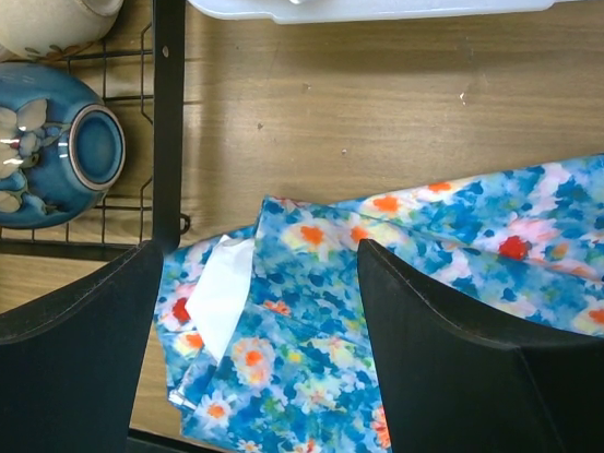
Operator: How much space is there between your fingertips and the blue bowl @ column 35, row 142? Use cm.
Robot: Approximately 19.2 cm
Operator: How much space is there between your fingertips and the flowery blue cloth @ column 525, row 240? Use cm.
Robot: Approximately 24.1 cm
Operator: How much space is there between your fingertips and the dish rack @ column 139, row 212? Use cm.
Robot: Approximately 25.5 cm
